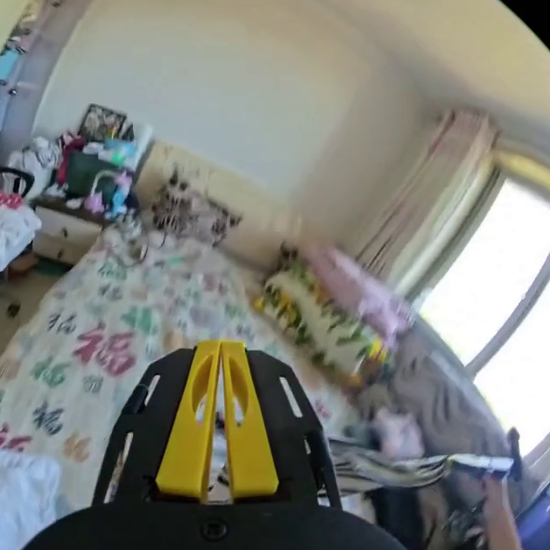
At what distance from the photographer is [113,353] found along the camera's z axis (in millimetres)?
571

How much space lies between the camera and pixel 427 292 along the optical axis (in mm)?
1597

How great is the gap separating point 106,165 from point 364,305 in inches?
65.51

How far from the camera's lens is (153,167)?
1527 millimetres

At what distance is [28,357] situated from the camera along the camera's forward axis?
37.9 centimetres

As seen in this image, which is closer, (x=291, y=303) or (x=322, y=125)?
(x=291, y=303)

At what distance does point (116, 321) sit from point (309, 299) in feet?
3.327

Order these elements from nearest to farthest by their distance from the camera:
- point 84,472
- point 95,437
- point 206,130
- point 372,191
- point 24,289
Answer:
point 84,472
point 95,437
point 24,289
point 206,130
point 372,191

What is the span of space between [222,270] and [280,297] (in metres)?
0.386

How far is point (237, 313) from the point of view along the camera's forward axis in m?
1.216

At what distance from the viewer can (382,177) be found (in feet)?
7.031

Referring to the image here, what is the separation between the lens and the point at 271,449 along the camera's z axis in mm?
61

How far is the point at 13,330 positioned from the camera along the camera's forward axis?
2.148 ft

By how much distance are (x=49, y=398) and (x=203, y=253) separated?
118.6 cm

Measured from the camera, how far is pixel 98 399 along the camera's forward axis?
42.3cm

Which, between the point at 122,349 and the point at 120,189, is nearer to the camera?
the point at 122,349

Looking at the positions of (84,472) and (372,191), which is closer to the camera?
(84,472)

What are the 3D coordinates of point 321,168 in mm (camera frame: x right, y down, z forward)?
(403, -878, 1977)

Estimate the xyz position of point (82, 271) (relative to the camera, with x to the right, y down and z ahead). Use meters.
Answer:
(-0.759, -0.058, 0.792)

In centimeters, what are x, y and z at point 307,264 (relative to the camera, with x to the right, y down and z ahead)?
(23.4, -8.2, 177.4)

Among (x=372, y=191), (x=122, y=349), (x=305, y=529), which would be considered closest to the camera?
(x=305, y=529)

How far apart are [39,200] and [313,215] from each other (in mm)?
2013

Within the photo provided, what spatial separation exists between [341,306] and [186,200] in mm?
1119
